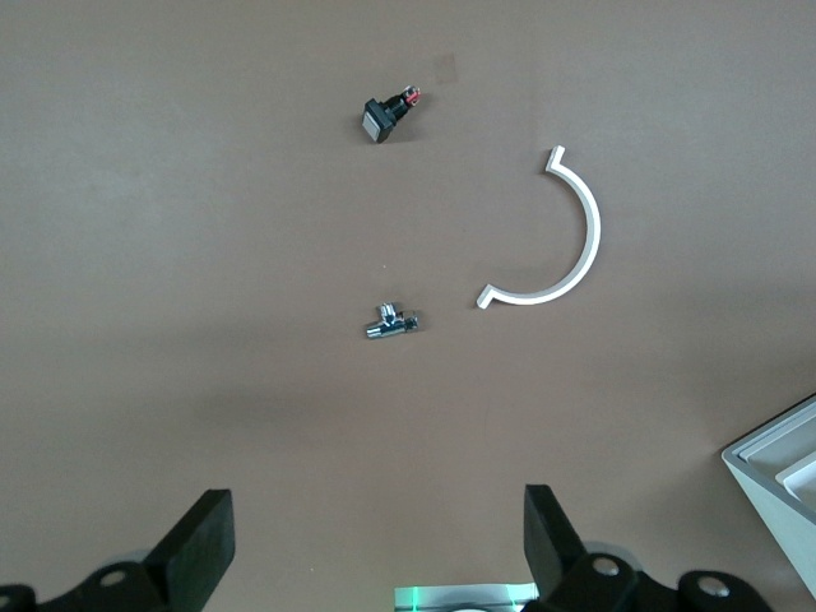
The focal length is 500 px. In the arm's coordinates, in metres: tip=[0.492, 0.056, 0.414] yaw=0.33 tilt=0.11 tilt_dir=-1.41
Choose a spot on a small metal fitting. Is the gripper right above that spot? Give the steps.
Small metal fitting: at (392, 324)
Where the gripper would land: (409, 294)
Offset right in the image ~ -0.021 m
Offset up in the image ~ -0.032 m
Image right, in the arm's axes = (cos(yaw), sin(yaw)) = (cos(0.33), sin(0.33)) = (0.946, 0.324)
Image up, in the arm's axes = (-sin(yaw), cos(yaw)) = (-0.324, 0.946)
Move = offset right * image right + offset up * image up = -0.021 * (0.946, 0.324) + (-0.032) * (-0.324, 0.946) = (-0.009, -0.037) m
New position = tip + move = (0.492, 0.056) + (-0.009, -0.037) = (0.483, 0.019) m
Length of the move = sqrt((-0.009)**2 + (-0.037)**2) = 0.038 m
Lined up (within 0.02 m)? 0.038 >= 0.02, so no
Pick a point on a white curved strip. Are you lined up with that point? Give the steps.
White curved strip: at (491, 292)
Where the gripper would land: (409, 294)
Offset right in the image ~ 0.093 m
Offset up in the image ~ 0.002 m
Image right, in the arm's axes = (cos(yaw), sin(yaw)) = (cos(0.33), sin(0.33)) = (0.946, 0.324)
Image up, in the arm's axes = (-sin(yaw), cos(yaw)) = (-0.324, 0.946)
Move = offset right * image right + offset up * image up = 0.093 * (0.946, 0.324) + 0.002 * (-0.324, 0.946) = (0.087, 0.032) m
New position = tip + move = (0.492, 0.056) + (0.087, 0.032) = (0.579, 0.088) m
Length of the move = sqrt(0.087**2 + 0.032**2) = 0.093 m
Lined up (within 0.02 m)? 0.093 >= 0.02, so no
